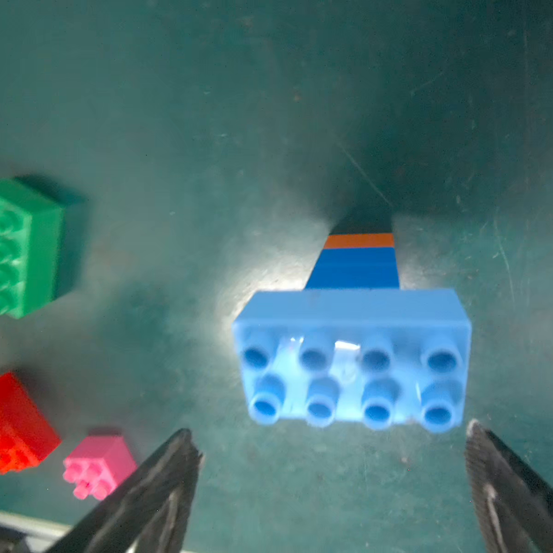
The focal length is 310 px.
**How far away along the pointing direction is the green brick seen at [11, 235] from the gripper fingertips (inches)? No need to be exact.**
Roughly 4 in.

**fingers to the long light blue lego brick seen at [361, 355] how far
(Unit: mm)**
34 mm away.

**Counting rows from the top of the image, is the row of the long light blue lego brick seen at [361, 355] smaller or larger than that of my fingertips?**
The row number is smaller for the long light blue lego brick seen at [361, 355].

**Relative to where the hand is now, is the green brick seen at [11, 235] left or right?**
Left, no doubt.

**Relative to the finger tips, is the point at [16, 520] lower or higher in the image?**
The point at [16, 520] is lower in the image.

